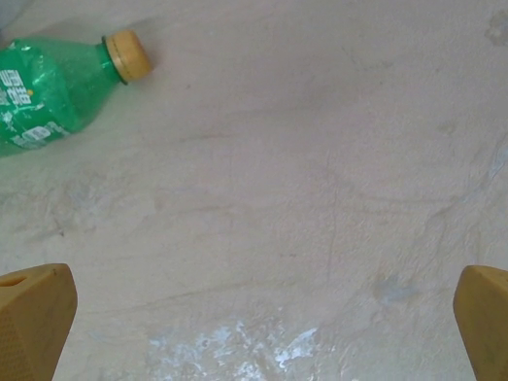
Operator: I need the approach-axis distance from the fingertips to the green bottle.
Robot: 0.127 metres
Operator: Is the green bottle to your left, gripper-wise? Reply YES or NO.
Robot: YES
